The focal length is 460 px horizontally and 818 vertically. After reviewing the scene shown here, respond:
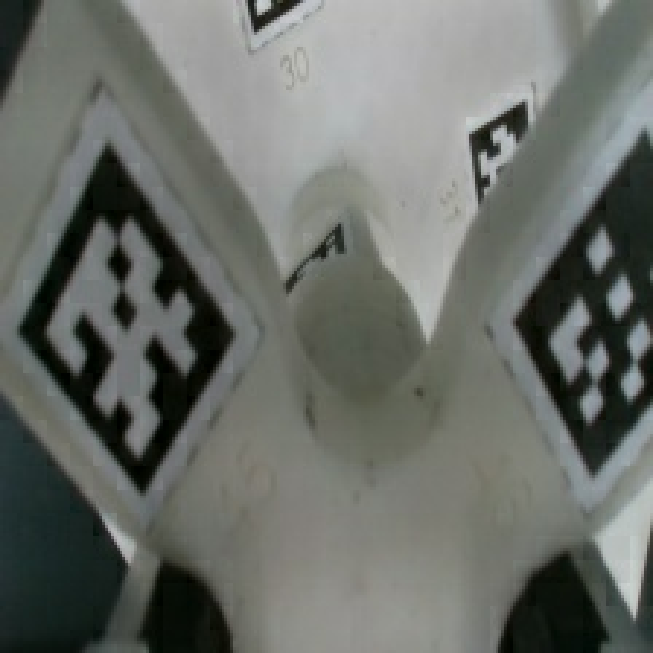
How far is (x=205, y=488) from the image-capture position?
0.208 ft

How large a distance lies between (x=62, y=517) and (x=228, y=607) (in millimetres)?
155

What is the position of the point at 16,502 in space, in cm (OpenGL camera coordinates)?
(-12.7, -4.1, -18.6)

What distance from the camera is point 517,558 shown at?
68 mm

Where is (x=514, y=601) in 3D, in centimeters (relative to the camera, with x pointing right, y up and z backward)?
(2.8, -2.4, -7.0)

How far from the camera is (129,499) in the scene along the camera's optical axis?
0.063m

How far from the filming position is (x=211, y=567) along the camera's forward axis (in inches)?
2.63

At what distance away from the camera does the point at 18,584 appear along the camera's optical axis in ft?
0.636

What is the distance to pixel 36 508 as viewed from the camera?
18.8 cm

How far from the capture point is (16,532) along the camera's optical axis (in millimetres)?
189

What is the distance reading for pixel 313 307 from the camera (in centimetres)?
9.6

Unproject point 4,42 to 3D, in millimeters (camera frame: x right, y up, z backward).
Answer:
(-106, 51, -148)

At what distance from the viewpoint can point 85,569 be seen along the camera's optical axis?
0.197m
